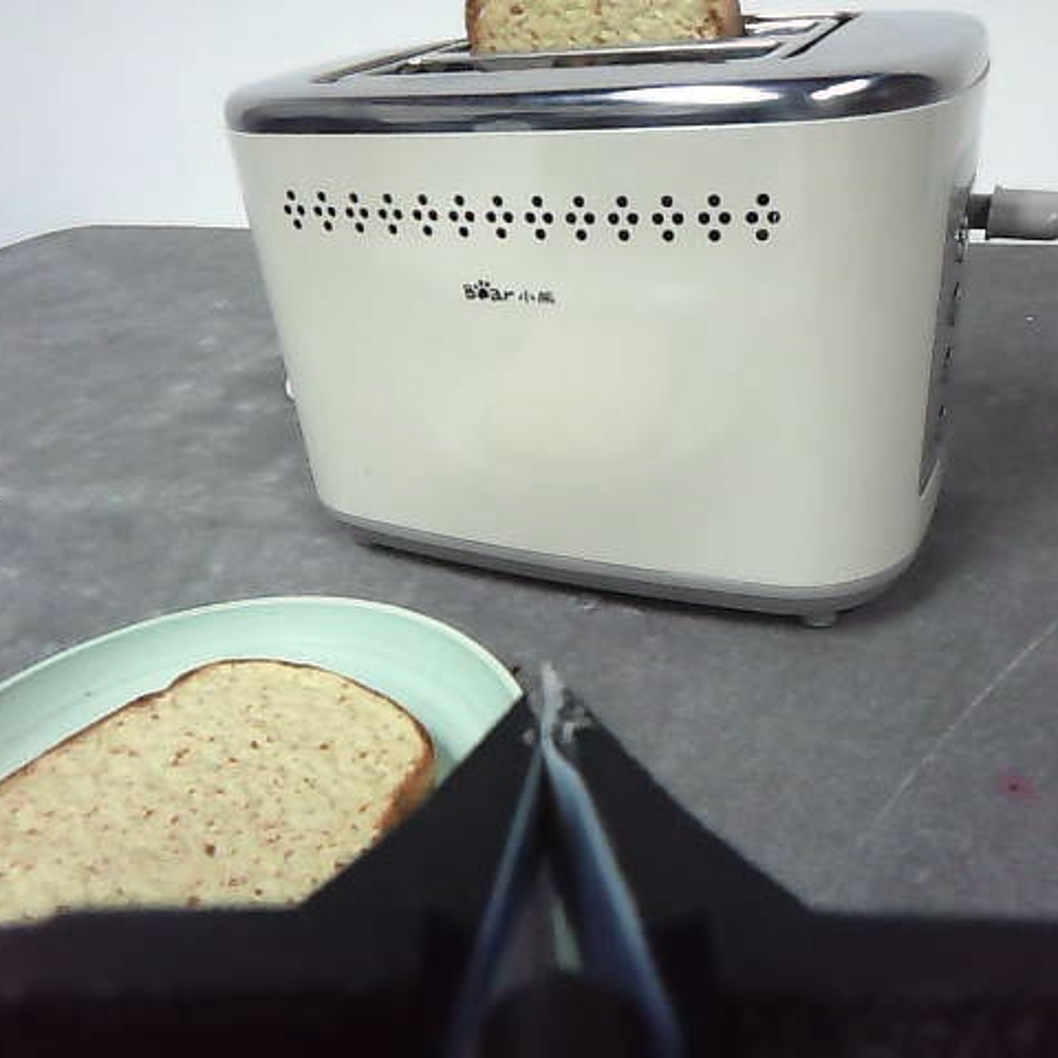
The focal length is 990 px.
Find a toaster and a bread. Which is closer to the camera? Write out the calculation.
Toaster: at (620, 397), depth ~ 31.6 cm
Bread: at (135, 803), depth ~ 27.2 cm
Depths: 27.2 < 31.6
Closer to the camera: bread
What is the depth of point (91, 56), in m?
0.846
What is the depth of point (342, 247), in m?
0.330
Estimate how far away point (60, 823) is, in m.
0.266
